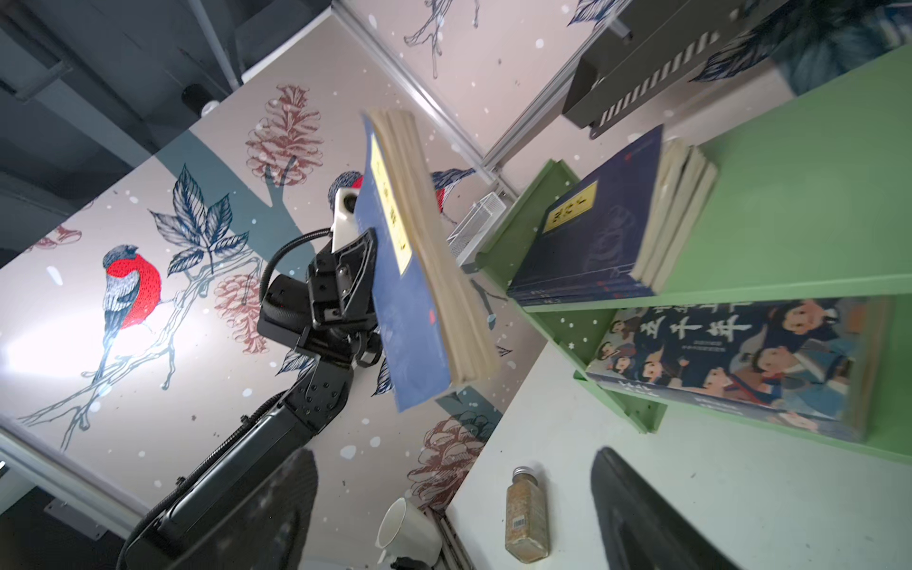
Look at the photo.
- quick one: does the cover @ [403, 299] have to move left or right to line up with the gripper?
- Right
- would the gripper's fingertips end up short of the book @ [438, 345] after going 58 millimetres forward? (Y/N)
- Y
